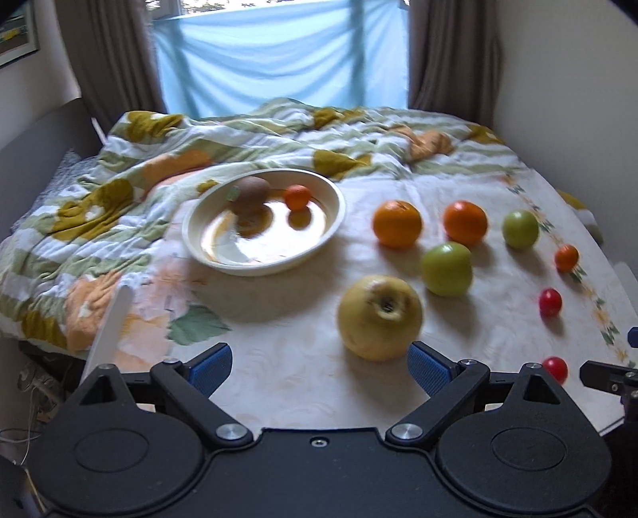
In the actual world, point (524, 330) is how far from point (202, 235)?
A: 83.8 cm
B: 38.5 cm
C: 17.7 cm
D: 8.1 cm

B

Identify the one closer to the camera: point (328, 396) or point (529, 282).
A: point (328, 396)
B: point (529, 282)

A

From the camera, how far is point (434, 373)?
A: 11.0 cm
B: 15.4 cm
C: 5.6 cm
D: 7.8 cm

A

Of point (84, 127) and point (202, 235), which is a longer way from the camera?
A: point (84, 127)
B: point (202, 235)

A

